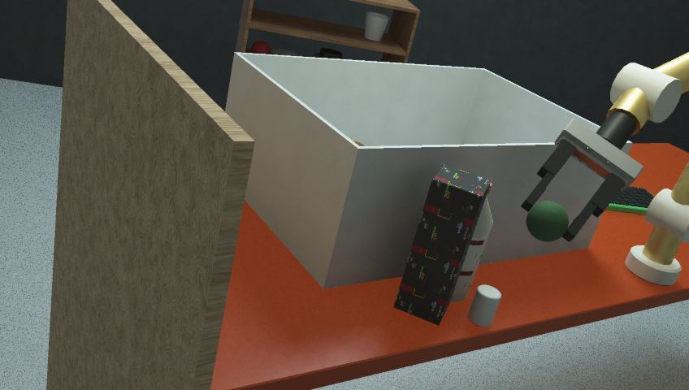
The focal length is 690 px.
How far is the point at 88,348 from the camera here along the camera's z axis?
109.7 cm

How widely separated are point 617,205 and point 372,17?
4.435 feet

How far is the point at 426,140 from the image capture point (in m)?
1.527

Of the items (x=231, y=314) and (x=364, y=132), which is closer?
(x=231, y=314)

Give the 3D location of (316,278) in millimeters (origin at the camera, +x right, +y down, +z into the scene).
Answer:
(-41, 121, 1007)

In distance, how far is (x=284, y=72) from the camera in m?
1.255

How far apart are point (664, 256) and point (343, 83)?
667 millimetres

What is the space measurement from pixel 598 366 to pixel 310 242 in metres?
1.483

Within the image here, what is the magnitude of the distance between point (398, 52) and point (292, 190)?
160.9 cm

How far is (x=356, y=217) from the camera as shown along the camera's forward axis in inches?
37.80

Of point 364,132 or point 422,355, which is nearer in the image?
point 422,355

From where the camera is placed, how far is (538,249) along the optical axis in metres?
1.239

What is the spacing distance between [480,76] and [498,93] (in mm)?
63

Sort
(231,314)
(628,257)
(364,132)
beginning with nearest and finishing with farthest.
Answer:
(231,314) → (628,257) → (364,132)

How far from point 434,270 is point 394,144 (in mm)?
575

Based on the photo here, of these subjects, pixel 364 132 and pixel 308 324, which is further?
pixel 364 132

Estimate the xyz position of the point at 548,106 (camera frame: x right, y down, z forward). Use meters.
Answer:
(0.405, -0.175, 1.380)

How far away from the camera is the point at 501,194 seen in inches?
43.64

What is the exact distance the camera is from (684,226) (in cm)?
119.3

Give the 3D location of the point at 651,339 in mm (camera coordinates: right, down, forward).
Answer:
(1049, 493, 2374)

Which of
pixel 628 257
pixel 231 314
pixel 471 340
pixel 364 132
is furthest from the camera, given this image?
pixel 364 132

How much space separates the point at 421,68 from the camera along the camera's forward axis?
4.663ft

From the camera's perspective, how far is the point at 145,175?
2.676ft
